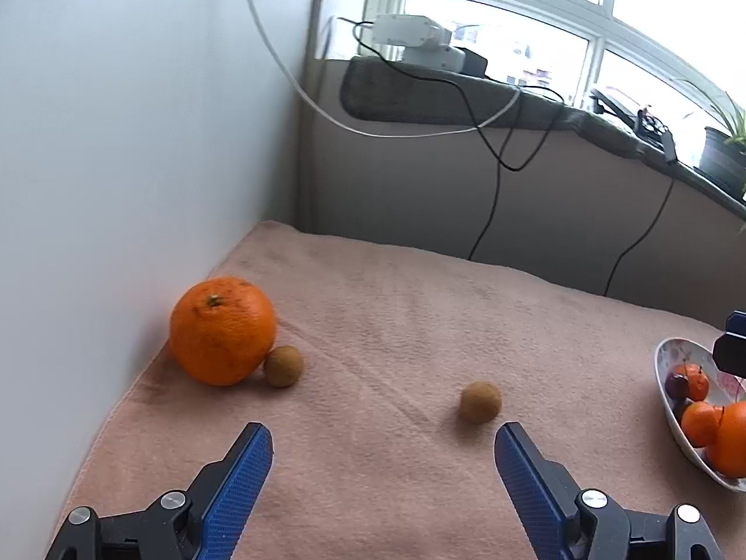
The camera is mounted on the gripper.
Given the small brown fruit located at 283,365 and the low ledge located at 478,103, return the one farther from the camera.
the low ledge
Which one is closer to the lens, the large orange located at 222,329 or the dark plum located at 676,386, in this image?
the large orange
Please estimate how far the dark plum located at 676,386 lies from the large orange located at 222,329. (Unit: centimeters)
34.7 cm
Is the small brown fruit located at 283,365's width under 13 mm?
no
